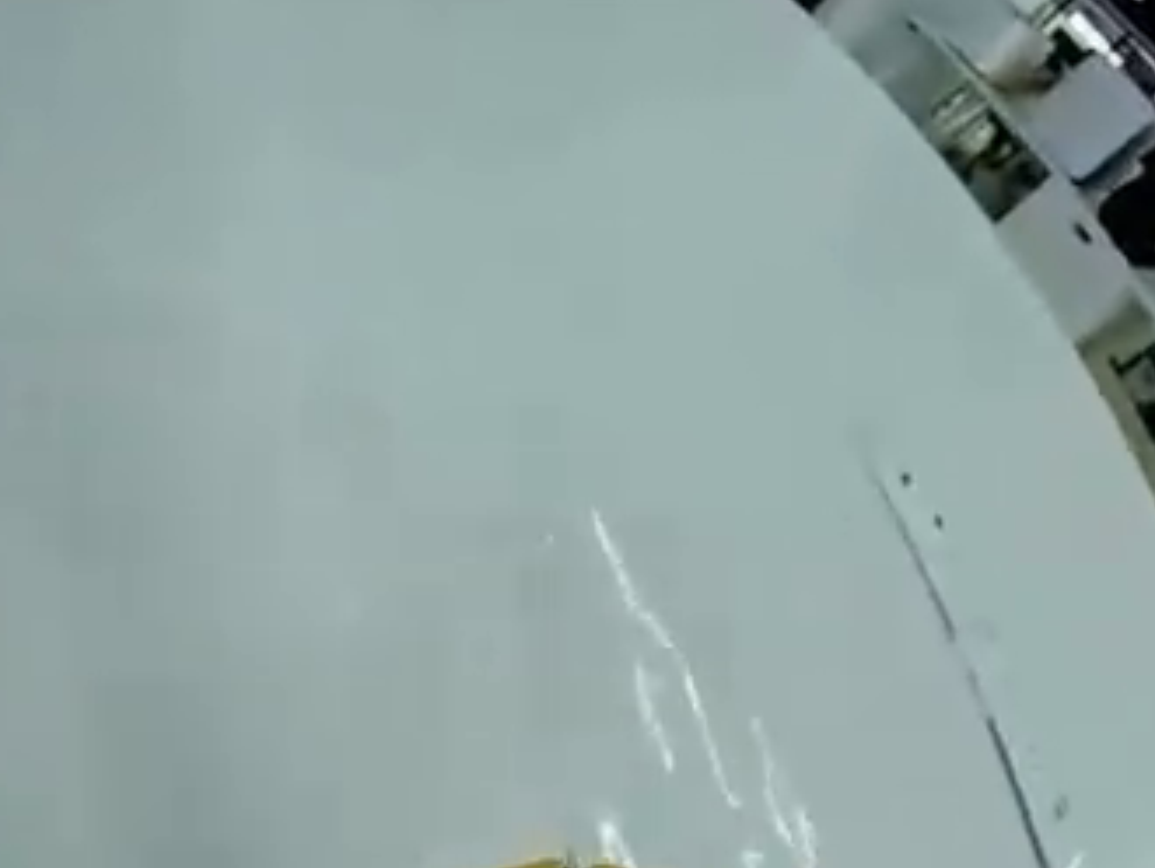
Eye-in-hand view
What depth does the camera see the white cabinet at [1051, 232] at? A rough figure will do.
About 1729 mm.
